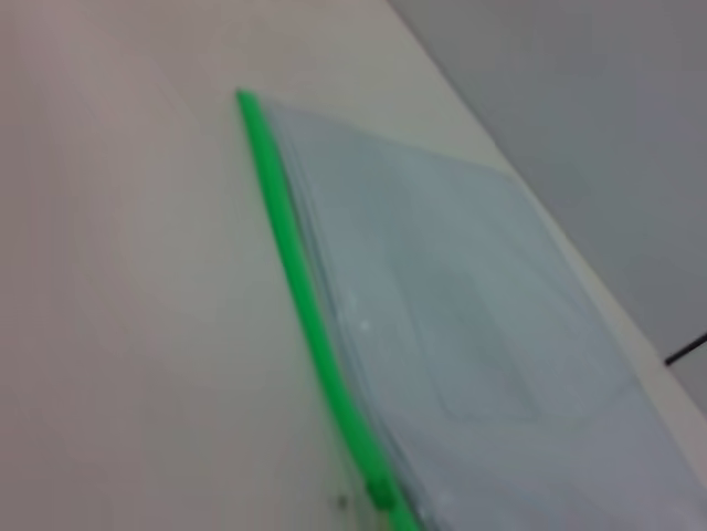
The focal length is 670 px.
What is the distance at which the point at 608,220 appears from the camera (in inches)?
19.66

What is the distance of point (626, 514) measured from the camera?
334 mm

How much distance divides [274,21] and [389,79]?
102mm

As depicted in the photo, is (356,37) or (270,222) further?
(356,37)

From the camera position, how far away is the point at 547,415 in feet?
1.151

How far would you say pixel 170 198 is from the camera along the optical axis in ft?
0.991

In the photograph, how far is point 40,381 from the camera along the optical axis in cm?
21.7

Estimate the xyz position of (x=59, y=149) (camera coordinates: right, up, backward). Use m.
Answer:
(-0.127, 0.049, -0.284)

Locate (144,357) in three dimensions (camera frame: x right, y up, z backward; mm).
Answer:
(-78, -33, -243)

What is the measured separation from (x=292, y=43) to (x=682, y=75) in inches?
10.45

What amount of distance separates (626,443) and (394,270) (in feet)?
0.533

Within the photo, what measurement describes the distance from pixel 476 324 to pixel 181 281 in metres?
0.168

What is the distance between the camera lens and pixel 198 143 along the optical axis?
33.8cm

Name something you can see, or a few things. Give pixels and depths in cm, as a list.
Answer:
- zipper (304, 298): 30.5 cm
- bag (474, 332): 36.2 cm

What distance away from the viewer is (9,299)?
22.9 cm

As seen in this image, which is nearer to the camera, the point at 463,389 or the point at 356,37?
the point at 463,389

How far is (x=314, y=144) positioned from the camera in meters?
0.395
